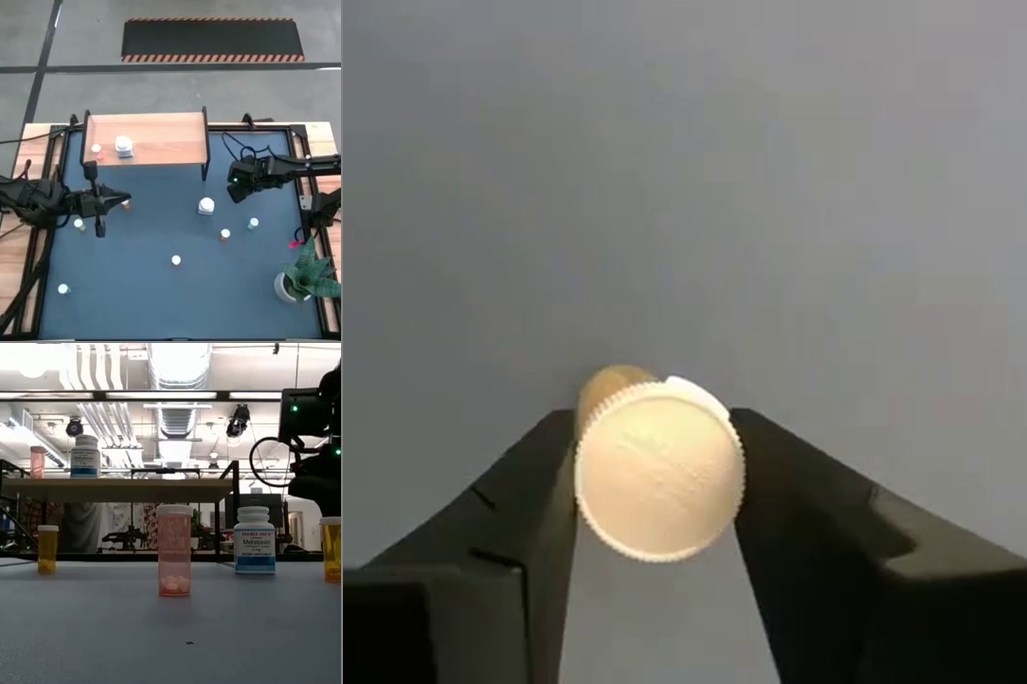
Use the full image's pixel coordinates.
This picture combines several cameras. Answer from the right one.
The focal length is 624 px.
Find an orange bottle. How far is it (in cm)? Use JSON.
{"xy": [657, 466], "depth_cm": 8.9}
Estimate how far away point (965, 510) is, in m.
0.172
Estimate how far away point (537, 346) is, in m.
0.153
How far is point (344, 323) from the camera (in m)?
0.146
